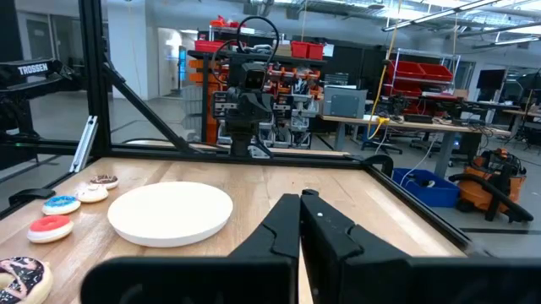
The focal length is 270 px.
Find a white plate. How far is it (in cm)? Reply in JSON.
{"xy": [167, 214], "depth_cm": 44.3}
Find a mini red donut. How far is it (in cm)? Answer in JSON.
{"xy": [51, 227], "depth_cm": 37.0}
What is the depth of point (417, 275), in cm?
3.4
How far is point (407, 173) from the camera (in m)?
2.599
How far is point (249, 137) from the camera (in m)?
0.728
